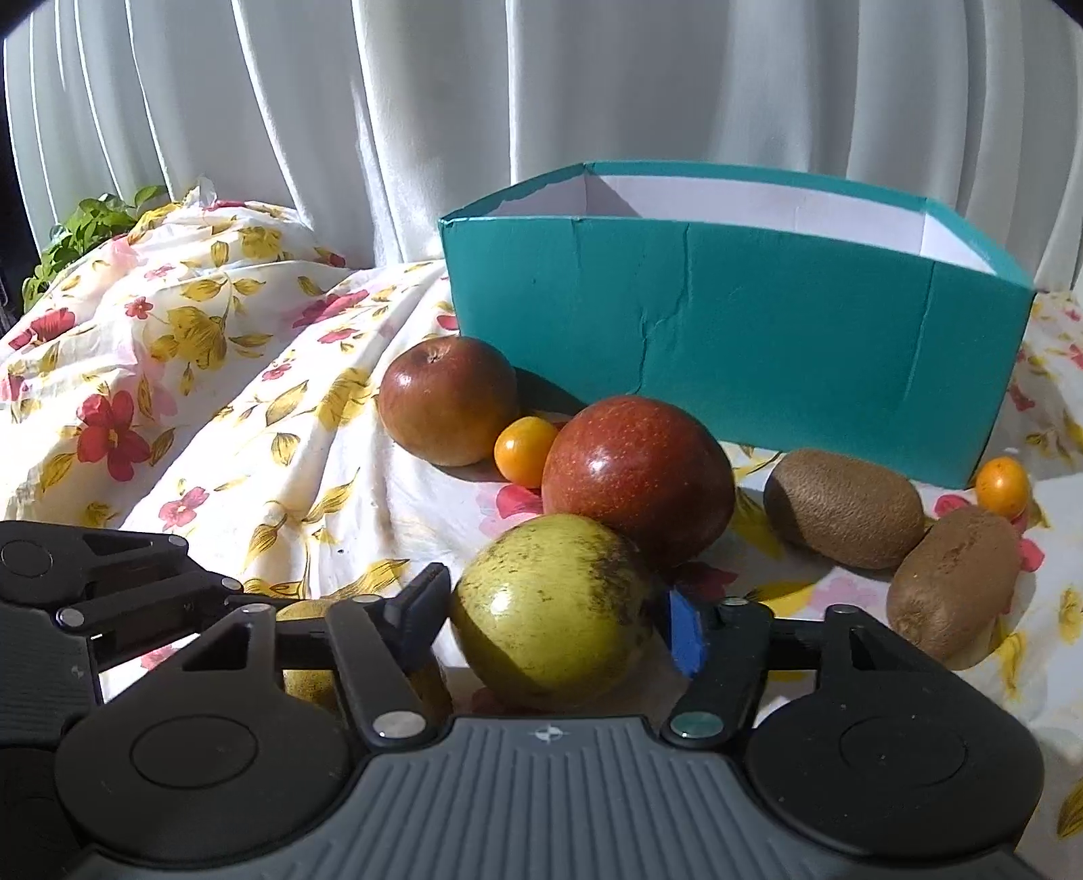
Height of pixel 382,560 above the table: 0.0 centimeters.
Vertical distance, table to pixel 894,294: 8.9 centimeters.
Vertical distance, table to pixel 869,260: 10.1 centimeters.
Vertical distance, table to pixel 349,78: 23.9 centimeters.
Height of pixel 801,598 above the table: 0.0 centimeters.
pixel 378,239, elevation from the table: 3.1 centimeters.
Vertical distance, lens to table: 15.5 centimeters.
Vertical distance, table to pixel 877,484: 3.5 centimeters.
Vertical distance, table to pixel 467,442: 2.2 centimeters.
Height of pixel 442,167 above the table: 10.8 centimeters.
